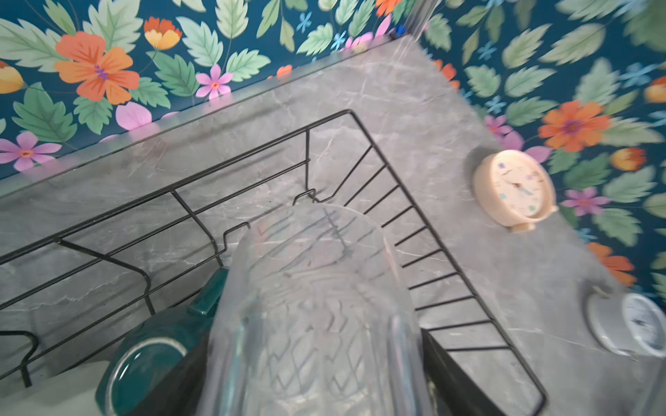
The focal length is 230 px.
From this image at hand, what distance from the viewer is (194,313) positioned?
0.585 feet

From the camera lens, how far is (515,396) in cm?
32.0

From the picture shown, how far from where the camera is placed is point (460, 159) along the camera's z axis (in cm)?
43.0

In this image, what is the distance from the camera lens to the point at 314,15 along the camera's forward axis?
14.90 inches

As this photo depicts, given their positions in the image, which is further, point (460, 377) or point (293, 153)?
point (293, 153)

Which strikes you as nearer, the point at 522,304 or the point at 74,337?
the point at 74,337

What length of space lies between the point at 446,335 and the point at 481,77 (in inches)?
19.41

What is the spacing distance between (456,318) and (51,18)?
563mm

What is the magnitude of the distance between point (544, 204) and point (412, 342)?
48.1 cm

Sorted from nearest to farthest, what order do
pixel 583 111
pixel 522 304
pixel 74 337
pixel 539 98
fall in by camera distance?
1. pixel 74 337
2. pixel 522 304
3. pixel 583 111
4. pixel 539 98

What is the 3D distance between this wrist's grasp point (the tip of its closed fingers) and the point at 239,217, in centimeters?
25.3

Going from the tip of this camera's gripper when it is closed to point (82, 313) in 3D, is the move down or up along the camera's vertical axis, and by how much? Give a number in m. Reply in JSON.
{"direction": "down", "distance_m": 0.055}

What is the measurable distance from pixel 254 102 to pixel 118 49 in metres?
0.168

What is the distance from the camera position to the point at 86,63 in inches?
10.08

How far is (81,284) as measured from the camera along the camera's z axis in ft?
0.859

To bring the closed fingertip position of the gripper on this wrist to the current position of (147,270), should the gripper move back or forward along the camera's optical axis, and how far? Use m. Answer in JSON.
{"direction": "forward", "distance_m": 0.185}

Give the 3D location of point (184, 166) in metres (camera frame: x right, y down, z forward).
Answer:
(-0.189, -0.059, 0.326)

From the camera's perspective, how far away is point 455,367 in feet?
0.228

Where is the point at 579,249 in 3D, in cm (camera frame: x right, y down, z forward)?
(47.3, 6.5, 42.2)

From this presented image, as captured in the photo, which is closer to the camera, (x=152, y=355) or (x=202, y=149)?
(x=152, y=355)

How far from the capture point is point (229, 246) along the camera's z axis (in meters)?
0.305

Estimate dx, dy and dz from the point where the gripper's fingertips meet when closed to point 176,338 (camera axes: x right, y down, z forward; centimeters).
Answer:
(-9.2, 2.7, 5.6)

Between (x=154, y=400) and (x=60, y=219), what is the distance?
345 mm

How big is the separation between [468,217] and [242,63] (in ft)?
1.449

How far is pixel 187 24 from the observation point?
0.285m

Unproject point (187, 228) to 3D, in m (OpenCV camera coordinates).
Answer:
(-0.171, 0.022, 0.302)

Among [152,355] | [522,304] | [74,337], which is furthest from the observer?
[522,304]
